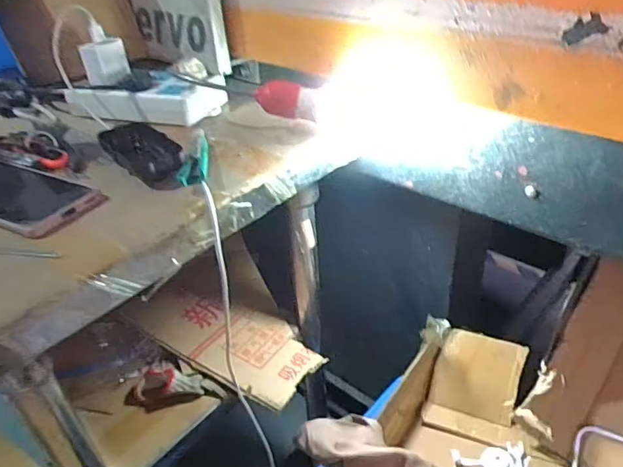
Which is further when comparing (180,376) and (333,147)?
(180,376)

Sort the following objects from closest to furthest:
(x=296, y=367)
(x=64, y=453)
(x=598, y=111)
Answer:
(x=598, y=111) → (x=64, y=453) → (x=296, y=367)

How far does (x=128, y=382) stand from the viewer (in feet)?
2.302

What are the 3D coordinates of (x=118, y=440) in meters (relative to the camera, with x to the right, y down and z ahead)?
(-0.242, 0.260, 0.636)

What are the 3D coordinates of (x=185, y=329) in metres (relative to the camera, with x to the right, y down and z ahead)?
(-0.191, 0.145, 0.772)

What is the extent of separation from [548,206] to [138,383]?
56.0 cm

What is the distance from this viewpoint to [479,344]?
79.7cm

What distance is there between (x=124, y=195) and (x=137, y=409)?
33.1cm

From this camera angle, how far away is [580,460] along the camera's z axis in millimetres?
659

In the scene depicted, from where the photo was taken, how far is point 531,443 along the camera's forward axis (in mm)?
734

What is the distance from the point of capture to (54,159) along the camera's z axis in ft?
1.748

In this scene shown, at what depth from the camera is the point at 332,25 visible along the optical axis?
1.720 feet

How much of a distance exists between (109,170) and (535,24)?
40.6 cm

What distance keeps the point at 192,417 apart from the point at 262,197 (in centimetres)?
32.7

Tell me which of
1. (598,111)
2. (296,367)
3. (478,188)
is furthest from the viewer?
(296,367)

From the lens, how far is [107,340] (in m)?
0.734

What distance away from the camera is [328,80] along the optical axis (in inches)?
21.21

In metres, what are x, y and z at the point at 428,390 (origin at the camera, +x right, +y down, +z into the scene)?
(0.189, 0.254, 0.811)

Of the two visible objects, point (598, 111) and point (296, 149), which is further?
point (296, 149)

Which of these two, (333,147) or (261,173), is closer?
(261,173)

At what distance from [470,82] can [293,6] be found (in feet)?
0.717

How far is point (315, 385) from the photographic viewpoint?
2.832 ft

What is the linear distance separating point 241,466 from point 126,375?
42.5 cm
